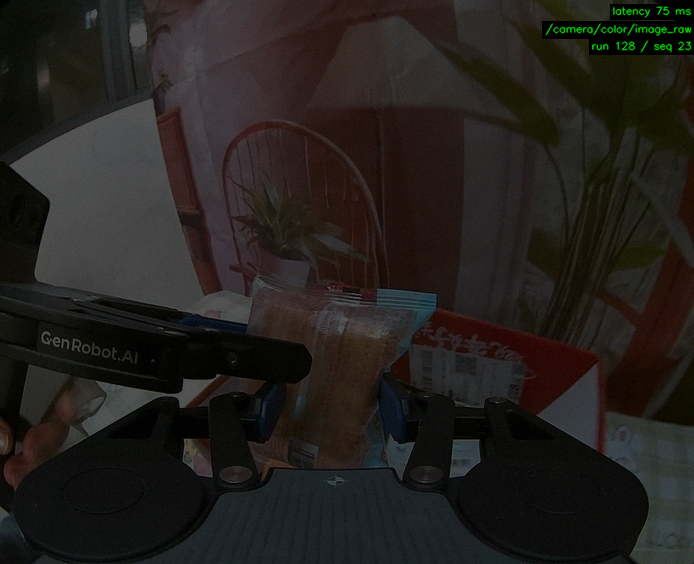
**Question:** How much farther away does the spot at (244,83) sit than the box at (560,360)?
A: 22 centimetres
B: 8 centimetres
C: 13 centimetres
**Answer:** A

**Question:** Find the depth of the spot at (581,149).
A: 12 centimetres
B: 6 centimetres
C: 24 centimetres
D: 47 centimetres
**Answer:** C

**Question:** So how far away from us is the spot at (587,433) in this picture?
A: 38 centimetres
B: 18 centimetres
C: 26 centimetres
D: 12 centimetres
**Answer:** B

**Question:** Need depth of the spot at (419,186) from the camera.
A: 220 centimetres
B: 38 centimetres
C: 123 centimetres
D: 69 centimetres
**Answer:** B

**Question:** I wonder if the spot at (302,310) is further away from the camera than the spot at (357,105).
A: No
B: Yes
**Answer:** A

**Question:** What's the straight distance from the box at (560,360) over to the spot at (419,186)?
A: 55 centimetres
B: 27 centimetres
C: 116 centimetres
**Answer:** B

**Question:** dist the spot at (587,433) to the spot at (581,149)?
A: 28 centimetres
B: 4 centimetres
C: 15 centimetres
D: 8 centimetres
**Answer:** A

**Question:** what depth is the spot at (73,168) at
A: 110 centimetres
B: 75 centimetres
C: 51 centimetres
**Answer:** B

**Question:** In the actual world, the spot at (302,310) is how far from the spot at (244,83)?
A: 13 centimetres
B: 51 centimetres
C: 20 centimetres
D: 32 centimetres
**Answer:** B

